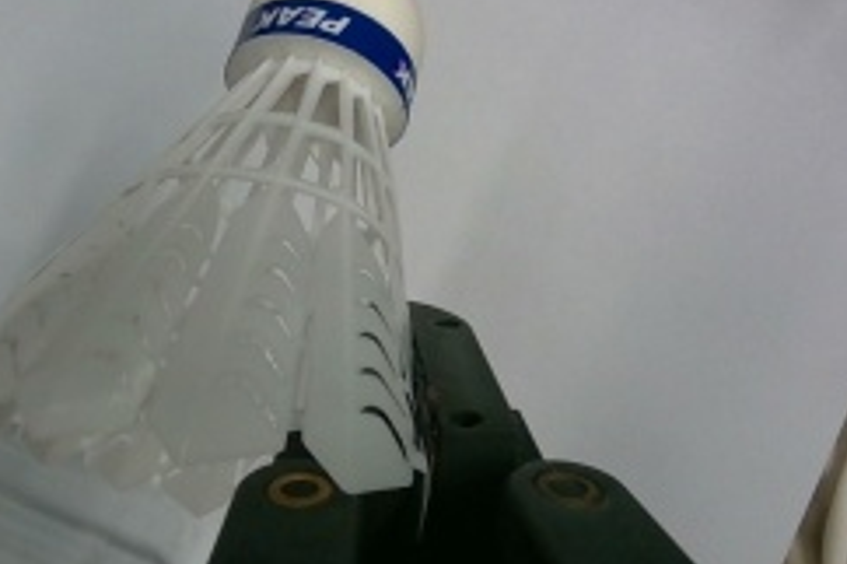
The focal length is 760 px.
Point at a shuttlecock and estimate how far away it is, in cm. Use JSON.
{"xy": [176, 317], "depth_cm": 10.3}
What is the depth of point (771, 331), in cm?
26.9
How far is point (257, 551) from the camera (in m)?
0.066
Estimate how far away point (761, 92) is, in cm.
26.9
